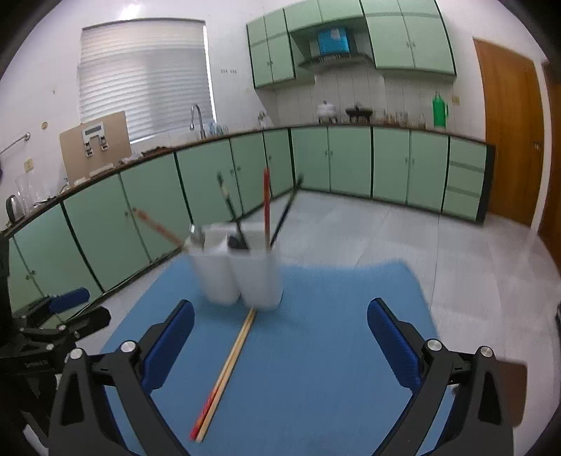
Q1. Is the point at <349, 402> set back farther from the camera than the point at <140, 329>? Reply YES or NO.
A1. NO

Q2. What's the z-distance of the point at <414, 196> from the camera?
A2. It's 171.2 cm away.

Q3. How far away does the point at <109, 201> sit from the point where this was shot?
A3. Around 103.8 cm.

